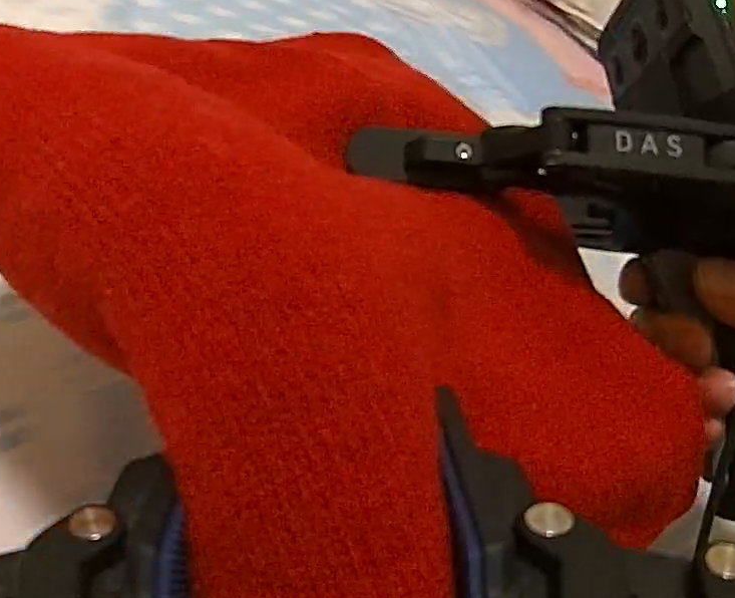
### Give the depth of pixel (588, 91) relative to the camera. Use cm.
Estimated at 90.2 centimetres.

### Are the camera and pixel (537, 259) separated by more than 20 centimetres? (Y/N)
N

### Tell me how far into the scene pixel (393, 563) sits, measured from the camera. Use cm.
Roughly 8.6 centimetres from the viewpoint.

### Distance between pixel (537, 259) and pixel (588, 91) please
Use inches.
The distance is about 33.7 inches.

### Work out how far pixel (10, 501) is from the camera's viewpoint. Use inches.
I'd say 7.3 inches.

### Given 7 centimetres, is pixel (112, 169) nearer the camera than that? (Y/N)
N

